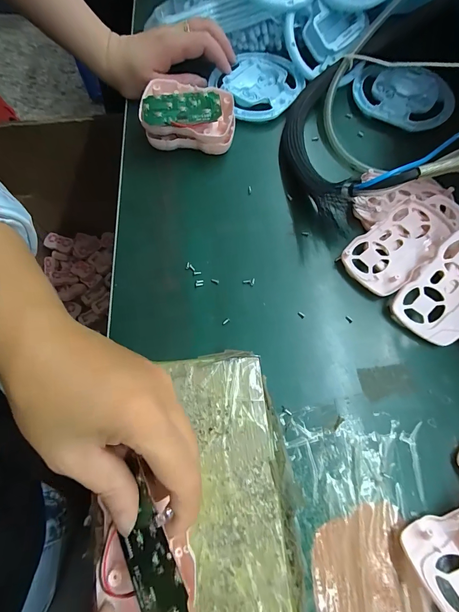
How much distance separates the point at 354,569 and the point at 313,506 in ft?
0.143

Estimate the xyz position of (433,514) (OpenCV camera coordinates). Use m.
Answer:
(0.138, 0.143, 0.229)

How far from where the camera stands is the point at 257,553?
19.4cm

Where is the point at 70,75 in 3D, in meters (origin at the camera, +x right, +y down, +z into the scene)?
(-0.743, -1.073, 1.357)

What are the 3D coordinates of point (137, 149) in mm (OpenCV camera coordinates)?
(-97, -164, 313)

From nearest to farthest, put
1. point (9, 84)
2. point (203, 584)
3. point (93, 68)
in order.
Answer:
1. point (203, 584)
2. point (93, 68)
3. point (9, 84)

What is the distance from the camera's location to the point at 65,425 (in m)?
0.133

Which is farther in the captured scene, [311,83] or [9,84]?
[9,84]

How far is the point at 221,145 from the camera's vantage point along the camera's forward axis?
1.027 feet

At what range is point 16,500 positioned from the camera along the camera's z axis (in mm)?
274

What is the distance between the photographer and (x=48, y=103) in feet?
4.096

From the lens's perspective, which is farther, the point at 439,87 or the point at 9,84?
the point at 9,84

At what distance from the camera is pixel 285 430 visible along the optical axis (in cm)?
23.9

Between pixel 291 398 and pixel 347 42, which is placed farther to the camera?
pixel 347 42

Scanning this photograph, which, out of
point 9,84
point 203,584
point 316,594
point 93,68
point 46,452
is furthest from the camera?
point 9,84

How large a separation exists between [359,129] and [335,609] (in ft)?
1.378

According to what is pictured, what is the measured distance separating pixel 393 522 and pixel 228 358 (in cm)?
15.8

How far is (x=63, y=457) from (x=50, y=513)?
0.194 metres

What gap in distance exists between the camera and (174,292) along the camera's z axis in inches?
10.33

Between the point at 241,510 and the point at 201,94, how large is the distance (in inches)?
14.03

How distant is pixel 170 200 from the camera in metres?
0.299

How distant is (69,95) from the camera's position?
125.9 centimetres

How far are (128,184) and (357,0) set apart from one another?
0.299 meters
